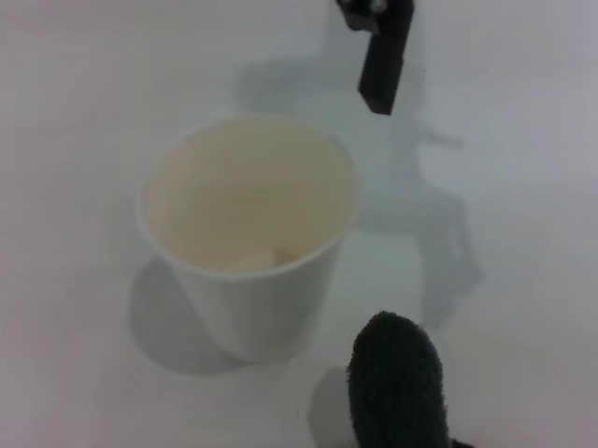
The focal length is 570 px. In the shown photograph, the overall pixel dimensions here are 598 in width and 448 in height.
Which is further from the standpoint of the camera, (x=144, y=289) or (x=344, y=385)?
(x=144, y=289)

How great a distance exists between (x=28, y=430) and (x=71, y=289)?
0.06 metres

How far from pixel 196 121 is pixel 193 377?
0.15m

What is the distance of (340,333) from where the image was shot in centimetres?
23.9

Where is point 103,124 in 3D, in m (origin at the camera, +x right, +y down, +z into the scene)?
(-0.106, -0.057, 0.320)

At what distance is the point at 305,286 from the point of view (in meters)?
0.18

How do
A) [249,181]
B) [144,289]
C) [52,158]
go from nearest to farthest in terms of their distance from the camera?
[249,181] < [144,289] < [52,158]

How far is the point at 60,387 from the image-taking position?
8.98 inches

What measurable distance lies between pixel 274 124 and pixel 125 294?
107 millimetres

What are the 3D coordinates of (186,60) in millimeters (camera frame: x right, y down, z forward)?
(-66, -103, 353)

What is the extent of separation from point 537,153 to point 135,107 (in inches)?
8.71

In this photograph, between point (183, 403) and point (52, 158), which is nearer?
point (183, 403)

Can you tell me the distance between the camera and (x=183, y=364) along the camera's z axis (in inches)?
9.16

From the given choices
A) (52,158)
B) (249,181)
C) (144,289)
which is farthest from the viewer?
(52,158)

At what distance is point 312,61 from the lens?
349mm

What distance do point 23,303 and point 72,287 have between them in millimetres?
21

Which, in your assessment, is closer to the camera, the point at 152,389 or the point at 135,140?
the point at 152,389

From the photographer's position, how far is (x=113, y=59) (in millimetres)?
355

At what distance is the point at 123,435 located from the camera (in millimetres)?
216

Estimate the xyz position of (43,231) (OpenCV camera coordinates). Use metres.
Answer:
(-0.120, 0.003, 0.276)

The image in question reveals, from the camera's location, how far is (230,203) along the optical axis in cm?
22.3

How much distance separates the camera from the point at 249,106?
1.070ft

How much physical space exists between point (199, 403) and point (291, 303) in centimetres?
6.6
